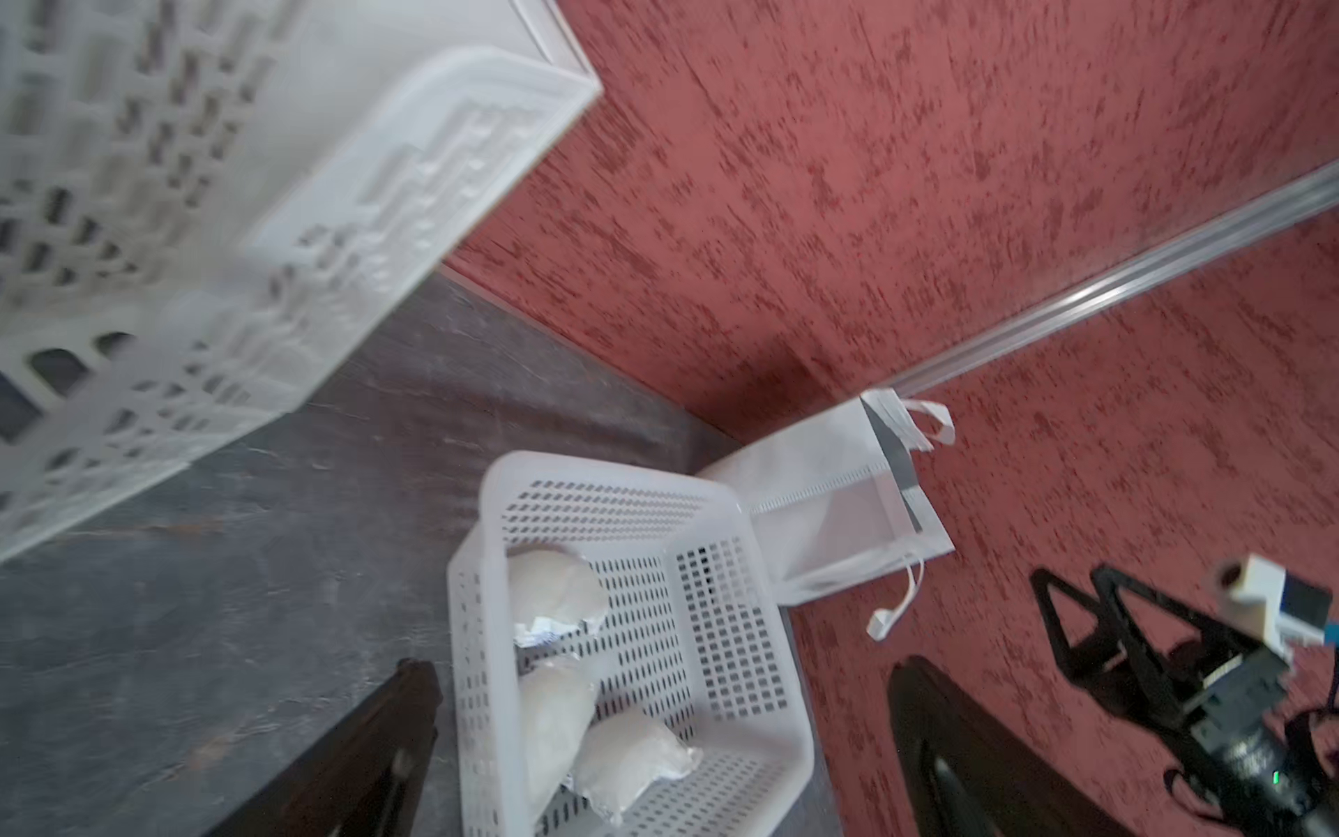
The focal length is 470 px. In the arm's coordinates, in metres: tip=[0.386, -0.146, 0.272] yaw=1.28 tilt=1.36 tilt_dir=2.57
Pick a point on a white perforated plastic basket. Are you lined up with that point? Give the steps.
White perforated plastic basket: pixel (253, 158)
Going straight down, the gripper lands at: (209, 798)
Offset right in the picture ≈ -0.133 m, after correcting for the viewing angle (in raw pixels, the point is right of the landing spot)
Offset up in the picture ≈ 0.193 m
Picture right, in the arm's axes = (cos(yaw), sin(yaw)) = (cos(1.28), sin(1.28)) = (0.287, 0.958)
Picture up, in the arm's axes = (-sin(yaw), cos(yaw)) = (-0.958, 0.287)
Move = offset right · picture right + offset up · picture up = -0.133 · (0.287, 0.958) + 0.193 · (-0.958, 0.287) = (-0.223, -0.072) m
New position = tip + move = (0.386, -0.146) + (-0.223, -0.072) = (0.163, -0.218) m
Length of the move = √((-0.223)² + (-0.072)²) = 0.234 m
Lined up (within 0.02 m)? 0.234 ≥ 0.02, so no
